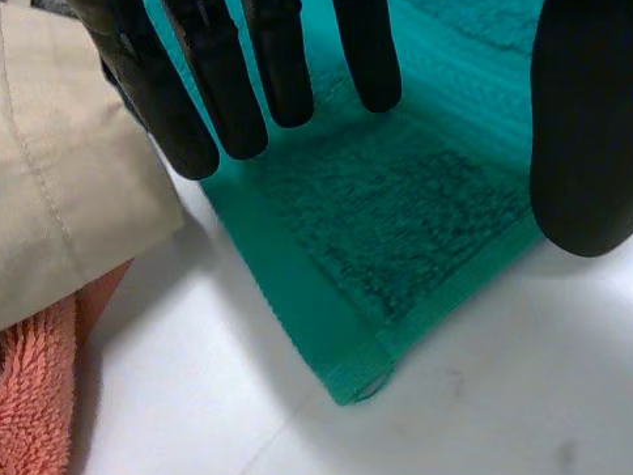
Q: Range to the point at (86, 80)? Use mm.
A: around 180 millimeters
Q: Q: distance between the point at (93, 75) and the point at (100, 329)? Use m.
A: around 0.089 meters
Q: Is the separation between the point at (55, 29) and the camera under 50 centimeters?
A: yes
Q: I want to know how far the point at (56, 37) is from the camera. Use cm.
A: around 20.0 centimeters
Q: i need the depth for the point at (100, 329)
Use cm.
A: around 18.4 centimeters
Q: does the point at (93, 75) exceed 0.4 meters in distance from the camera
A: no
